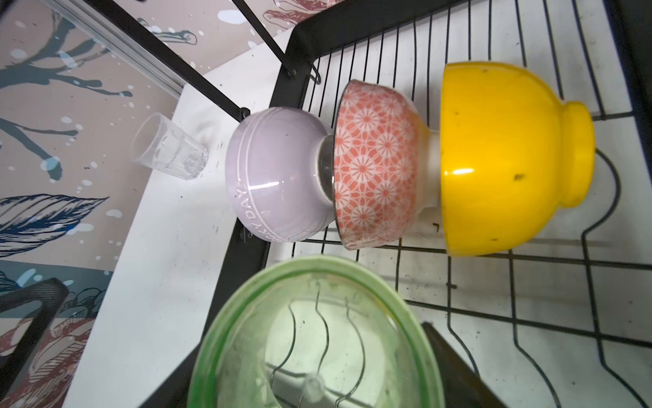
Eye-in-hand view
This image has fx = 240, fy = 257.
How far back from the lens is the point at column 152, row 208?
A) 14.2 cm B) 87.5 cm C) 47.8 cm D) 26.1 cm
C
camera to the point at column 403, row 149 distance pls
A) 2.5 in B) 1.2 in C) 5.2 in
C
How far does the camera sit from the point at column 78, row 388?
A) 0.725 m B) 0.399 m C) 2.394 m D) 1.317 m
B
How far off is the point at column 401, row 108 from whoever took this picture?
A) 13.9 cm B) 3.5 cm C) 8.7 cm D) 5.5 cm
A
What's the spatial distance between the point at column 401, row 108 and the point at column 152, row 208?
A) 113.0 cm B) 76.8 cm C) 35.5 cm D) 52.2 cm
D
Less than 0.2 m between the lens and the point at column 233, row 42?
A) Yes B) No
B
